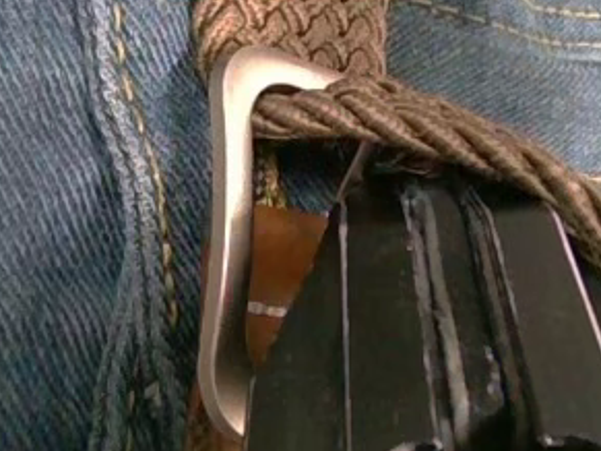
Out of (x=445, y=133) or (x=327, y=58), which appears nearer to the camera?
(x=445, y=133)

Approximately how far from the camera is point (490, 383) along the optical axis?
0.205 feet

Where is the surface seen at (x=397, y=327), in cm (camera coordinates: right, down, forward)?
(0.8, 0.8, 6.5)

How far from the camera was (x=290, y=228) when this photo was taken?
0.095m

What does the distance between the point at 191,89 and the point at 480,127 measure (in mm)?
40

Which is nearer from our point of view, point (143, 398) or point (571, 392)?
point (571, 392)

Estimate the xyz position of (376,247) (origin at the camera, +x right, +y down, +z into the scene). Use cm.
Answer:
(0.7, 0.2, 7.2)

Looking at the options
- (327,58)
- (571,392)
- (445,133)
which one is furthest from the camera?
(327,58)

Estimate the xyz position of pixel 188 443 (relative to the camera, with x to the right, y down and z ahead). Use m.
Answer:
(-0.013, 0.026, 0.100)

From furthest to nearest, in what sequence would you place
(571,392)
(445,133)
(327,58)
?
(327,58) → (445,133) → (571,392)

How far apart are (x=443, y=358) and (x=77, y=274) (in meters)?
0.052

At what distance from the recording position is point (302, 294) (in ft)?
0.226

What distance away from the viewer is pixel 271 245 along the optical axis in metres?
0.095

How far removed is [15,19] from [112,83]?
0.043ft

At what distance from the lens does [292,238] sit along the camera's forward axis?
9.5 cm

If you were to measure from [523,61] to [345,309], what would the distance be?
0.323 feet

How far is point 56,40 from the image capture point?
9.6cm

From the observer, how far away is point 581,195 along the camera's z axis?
7.5 centimetres

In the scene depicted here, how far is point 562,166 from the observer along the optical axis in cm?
7.8

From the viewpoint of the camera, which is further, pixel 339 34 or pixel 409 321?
pixel 339 34

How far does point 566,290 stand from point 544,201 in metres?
0.012

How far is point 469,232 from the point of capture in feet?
0.243

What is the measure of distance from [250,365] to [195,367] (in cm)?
1.2
